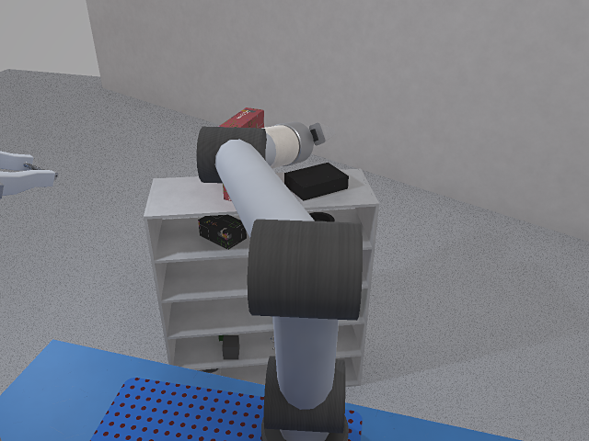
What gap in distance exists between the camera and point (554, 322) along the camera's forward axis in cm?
220.5

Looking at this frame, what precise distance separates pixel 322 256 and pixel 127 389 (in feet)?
1.569

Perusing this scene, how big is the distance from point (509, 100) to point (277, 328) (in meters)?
2.603

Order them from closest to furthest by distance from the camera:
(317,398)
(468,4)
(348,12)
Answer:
(317,398)
(468,4)
(348,12)

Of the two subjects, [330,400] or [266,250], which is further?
[330,400]

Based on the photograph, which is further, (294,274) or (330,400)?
(330,400)

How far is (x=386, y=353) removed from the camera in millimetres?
2051

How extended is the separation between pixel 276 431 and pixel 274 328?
21.2 cm

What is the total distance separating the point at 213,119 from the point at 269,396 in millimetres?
3859

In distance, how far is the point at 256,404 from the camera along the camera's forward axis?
0.725 meters

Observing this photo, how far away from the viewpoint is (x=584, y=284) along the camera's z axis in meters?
2.434

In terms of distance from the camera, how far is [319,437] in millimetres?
627

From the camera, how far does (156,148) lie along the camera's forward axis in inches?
149.69

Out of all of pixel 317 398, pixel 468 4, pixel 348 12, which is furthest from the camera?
pixel 348 12

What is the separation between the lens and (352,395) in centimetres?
187.1

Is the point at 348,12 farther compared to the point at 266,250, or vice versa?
the point at 348,12

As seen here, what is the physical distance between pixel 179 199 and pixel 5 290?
1.362 meters

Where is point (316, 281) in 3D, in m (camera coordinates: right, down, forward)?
(0.017, 0.049, 0.412)

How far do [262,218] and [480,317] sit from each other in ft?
6.471

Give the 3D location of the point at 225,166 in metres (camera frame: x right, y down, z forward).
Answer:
(-0.091, -0.071, 0.675)

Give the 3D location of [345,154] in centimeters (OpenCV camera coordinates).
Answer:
(35.1, -45.2, 353.6)

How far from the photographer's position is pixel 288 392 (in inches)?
22.30

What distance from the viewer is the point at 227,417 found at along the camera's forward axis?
27.81 inches
